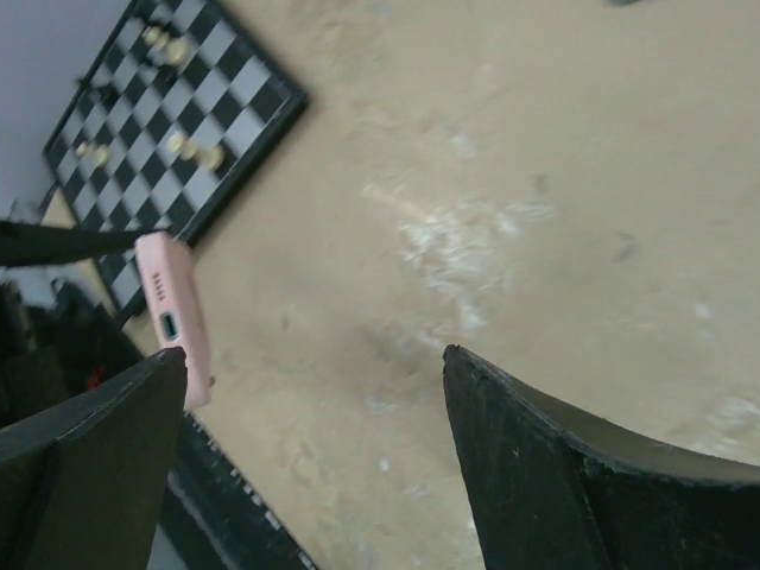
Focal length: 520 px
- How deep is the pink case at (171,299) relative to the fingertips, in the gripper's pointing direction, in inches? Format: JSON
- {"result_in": 2.1}
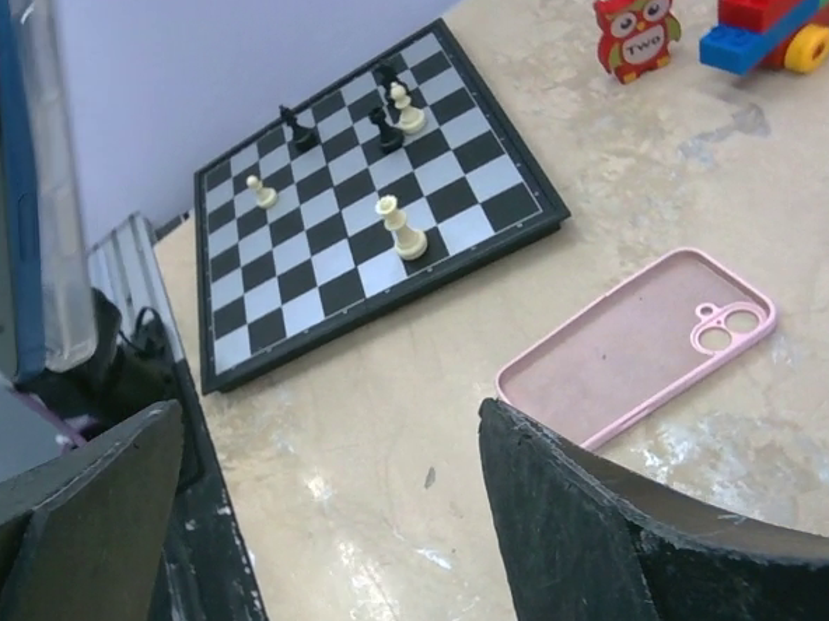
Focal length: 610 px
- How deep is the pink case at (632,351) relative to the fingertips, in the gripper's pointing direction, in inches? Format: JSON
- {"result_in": 6.4}
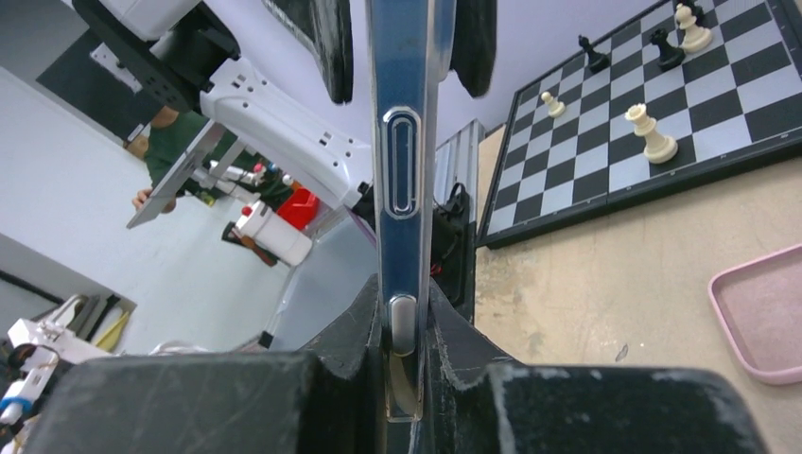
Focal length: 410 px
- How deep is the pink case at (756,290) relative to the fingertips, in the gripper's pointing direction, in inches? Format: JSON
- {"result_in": 2.6}
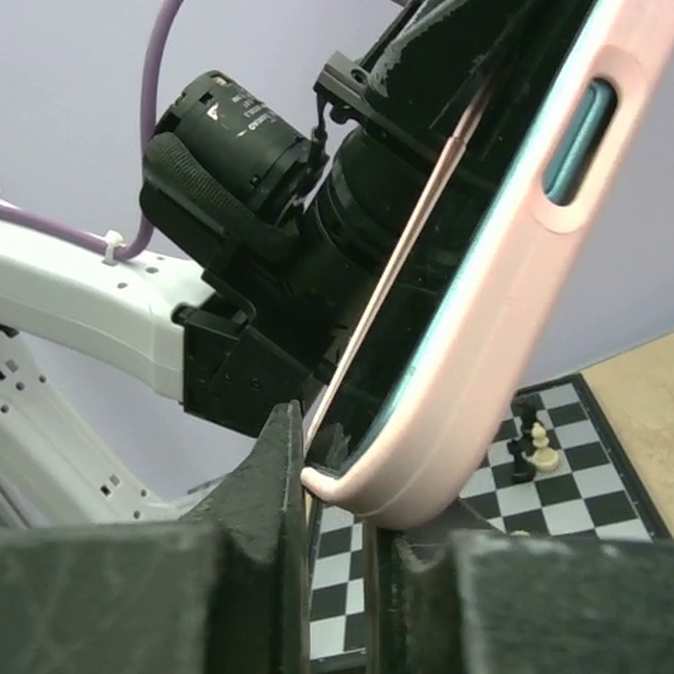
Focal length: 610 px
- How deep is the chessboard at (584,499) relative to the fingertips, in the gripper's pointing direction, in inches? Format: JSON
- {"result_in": 7.1}
